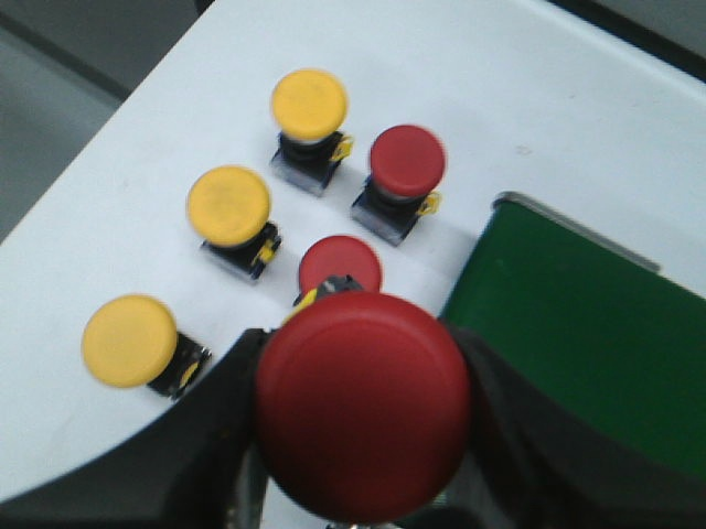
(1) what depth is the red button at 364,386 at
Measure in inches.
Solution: I'd estimate 3.7 in.
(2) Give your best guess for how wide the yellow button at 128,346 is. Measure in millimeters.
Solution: Best guess: 38 mm.
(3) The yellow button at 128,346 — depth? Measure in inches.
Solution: Somewhere near 8.9 in.
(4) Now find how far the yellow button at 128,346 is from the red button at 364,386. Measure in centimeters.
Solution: Around 16.2 cm, point to point.
